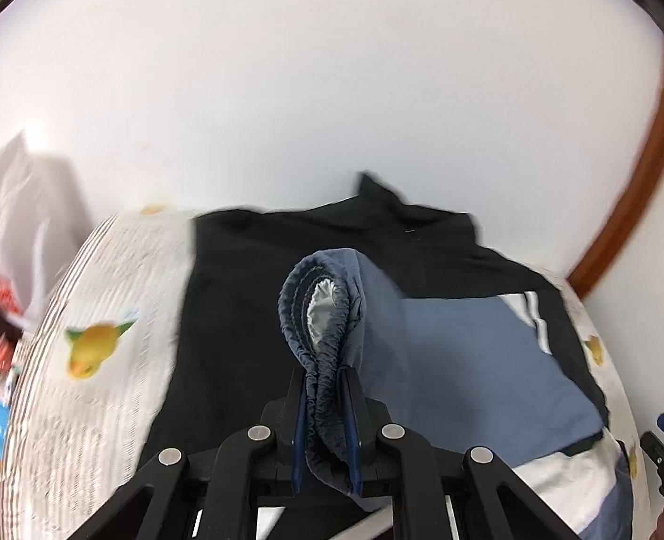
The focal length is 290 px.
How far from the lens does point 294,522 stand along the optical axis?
5.24 inches

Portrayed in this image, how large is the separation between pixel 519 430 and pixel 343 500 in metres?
0.183

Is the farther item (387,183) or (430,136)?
(387,183)

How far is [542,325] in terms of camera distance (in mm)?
324

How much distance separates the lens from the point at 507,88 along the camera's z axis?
0.277 m

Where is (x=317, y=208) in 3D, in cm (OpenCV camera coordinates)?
(-1.8, -7.7, 36.1)

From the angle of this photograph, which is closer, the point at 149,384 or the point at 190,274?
the point at 149,384

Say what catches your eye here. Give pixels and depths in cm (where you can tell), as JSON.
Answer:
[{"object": "table", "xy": [106, 390], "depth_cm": 16.5}, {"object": "blue elastic sleeve cuff", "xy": [323, 315]}]

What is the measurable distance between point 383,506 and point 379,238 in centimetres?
28.9

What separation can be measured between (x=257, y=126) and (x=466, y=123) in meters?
0.260

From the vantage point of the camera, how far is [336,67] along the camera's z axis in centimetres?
26.4

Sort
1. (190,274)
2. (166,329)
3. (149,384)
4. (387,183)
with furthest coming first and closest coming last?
(387,183), (190,274), (166,329), (149,384)

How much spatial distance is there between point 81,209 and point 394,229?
0.464 metres

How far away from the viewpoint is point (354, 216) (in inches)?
13.71

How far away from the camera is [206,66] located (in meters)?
0.239

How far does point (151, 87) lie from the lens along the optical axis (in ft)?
0.776

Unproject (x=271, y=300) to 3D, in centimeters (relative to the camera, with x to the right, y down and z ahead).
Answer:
(-5.4, 2.7, 25.7)

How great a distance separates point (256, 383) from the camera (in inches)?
7.97
